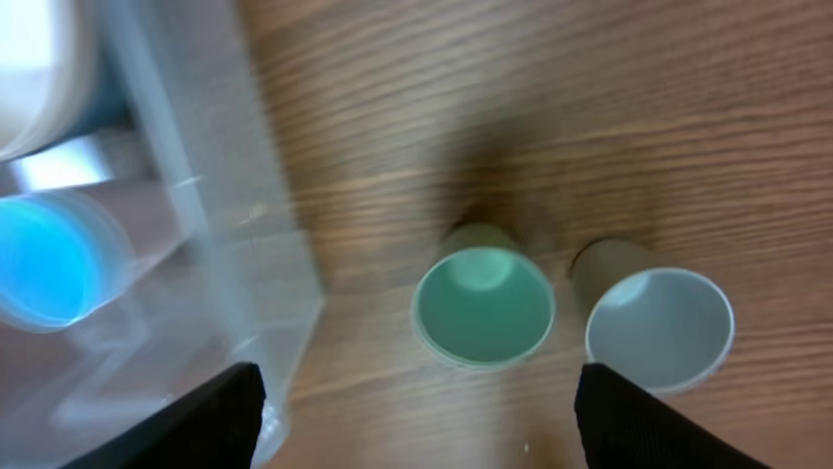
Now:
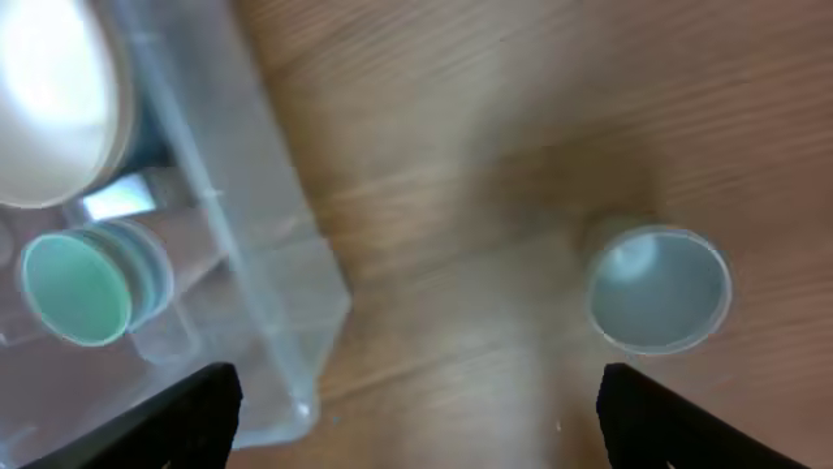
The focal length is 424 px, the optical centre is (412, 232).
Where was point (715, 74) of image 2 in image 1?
[733, 108]
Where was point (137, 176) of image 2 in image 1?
[88, 139]
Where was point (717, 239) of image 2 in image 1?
[710, 274]
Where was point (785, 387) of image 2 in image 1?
[752, 425]
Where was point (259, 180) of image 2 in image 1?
[234, 160]
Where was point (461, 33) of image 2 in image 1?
[478, 27]
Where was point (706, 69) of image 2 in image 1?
[725, 101]
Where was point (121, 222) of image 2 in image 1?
[66, 194]
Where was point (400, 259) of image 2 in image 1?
[382, 263]
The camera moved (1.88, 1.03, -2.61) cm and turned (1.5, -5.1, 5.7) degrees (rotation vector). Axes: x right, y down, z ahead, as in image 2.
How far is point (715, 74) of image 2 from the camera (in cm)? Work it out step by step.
Match in image 1: (733, 108)
Lens distortion: small
With the camera's turn undone = (733, 108) rotated by (-1.5, 5.1, -5.7) degrees = (779, 76)
Shift in x = 779 − 715 = 64 px
Pixels from centre = 779 − 412 = 367 px
Depth = (focal length × move right − pixels from centre × move ahead) ÷ shift = (424 × 1.88 − 367 × (-2.61)) ÷ 64 = (797.12 − (-957.87)) ÷ 64 = 1754.99 ÷ 64 = 27.4 cm
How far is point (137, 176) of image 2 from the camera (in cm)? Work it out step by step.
Match in image 1: (88, 139)
Lens distortion: small
With the camera's turn undone = (88, 139) rotated by (-1.5, 5.1, -5.7) degrees = (139, 184)
Shift in y = 184 − 176 = 8 px, too small to triangulate
Depth by eye ≈ 37.4 cm
